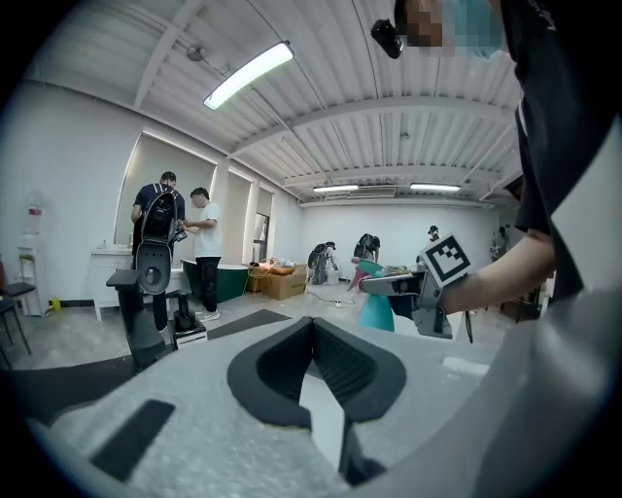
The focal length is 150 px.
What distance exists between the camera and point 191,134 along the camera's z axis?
1.720m

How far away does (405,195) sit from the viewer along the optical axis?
3.730 metres

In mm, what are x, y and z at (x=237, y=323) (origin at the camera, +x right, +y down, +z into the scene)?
(-230, 241, 401)

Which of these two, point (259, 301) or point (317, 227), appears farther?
point (317, 227)

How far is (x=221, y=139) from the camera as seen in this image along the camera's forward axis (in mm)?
2202

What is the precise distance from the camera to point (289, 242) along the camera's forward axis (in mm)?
4922

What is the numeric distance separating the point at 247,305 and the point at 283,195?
3453 millimetres

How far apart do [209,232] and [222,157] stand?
205.6cm

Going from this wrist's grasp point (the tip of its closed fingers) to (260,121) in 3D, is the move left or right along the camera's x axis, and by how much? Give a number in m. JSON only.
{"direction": "left", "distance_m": 0.825}

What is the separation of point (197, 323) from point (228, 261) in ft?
10.996

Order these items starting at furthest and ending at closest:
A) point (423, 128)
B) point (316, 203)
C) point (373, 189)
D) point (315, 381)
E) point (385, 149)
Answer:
point (316, 203), point (373, 189), point (385, 149), point (423, 128), point (315, 381)

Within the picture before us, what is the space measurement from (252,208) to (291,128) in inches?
86.62

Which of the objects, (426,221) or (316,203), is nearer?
(426,221)

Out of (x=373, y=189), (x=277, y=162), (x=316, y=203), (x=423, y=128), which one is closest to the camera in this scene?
(x=423, y=128)

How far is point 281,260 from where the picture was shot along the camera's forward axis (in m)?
3.041

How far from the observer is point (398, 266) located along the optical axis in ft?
12.498

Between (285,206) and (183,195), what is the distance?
297.0cm

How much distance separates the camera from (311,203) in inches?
194.46

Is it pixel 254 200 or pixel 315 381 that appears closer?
pixel 315 381

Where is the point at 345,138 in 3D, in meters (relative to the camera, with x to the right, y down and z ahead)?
(0.613, -1.936, 2.251)

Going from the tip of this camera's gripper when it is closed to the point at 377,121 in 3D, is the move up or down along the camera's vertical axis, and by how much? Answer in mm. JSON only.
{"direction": "up", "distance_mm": 1975}

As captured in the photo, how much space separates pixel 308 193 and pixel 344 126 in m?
2.942

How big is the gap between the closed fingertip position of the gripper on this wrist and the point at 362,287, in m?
0.176

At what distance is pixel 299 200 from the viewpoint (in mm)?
5162

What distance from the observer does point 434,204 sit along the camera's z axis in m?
3.397

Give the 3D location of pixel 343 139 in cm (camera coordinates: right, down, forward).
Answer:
(58.4, -193.9, 228.5)

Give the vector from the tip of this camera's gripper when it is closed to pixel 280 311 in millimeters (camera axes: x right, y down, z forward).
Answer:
(-493, 973, 2064)
